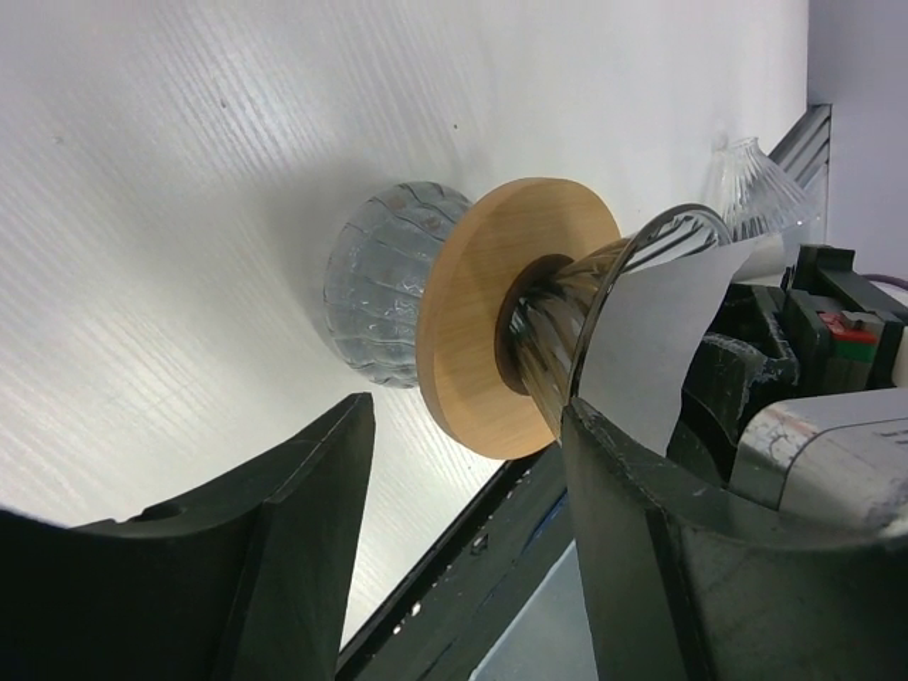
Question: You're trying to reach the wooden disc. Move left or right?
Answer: right

